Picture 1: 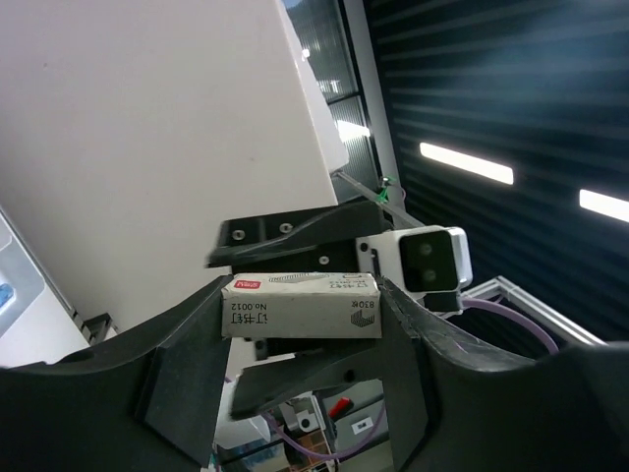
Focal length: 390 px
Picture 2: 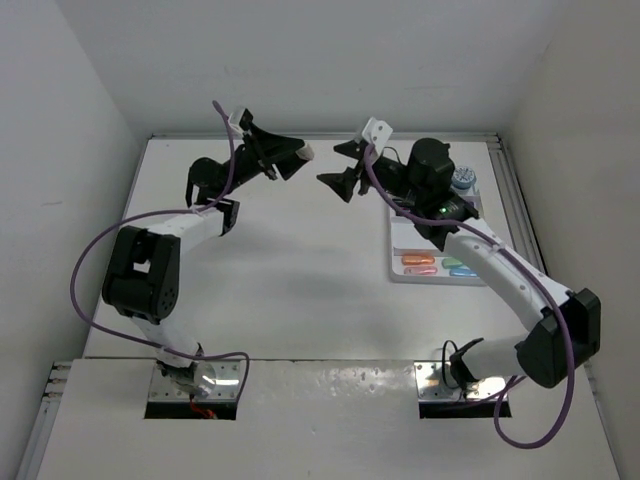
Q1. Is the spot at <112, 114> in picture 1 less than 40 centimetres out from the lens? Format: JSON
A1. {"estimate": false}

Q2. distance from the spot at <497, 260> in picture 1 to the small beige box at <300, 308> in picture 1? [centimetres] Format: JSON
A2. {"estimate_cm": 413.8}

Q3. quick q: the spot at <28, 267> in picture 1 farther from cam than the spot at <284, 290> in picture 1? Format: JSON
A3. {"estimate": true}

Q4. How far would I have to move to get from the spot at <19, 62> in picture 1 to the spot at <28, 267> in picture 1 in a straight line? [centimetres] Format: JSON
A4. {"estimate_cm": 33.6}

